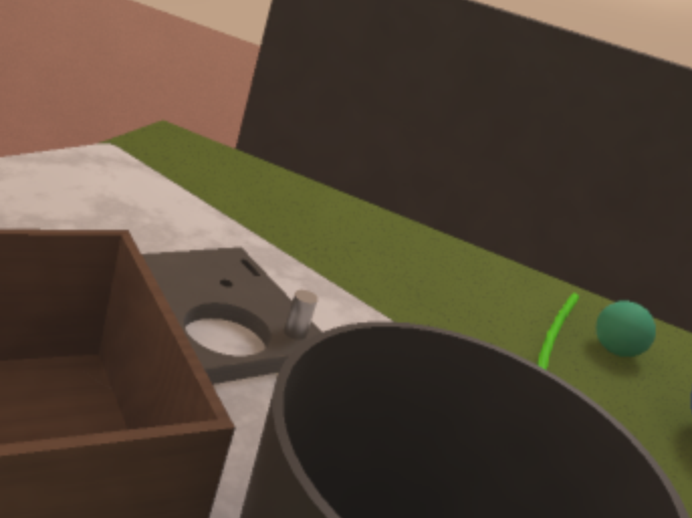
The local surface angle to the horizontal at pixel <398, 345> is 88°.
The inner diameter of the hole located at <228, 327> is 5.2 centimeters.
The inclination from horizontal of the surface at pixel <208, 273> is 0°.
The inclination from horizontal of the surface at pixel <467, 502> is 88°.
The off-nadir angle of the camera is 64°.
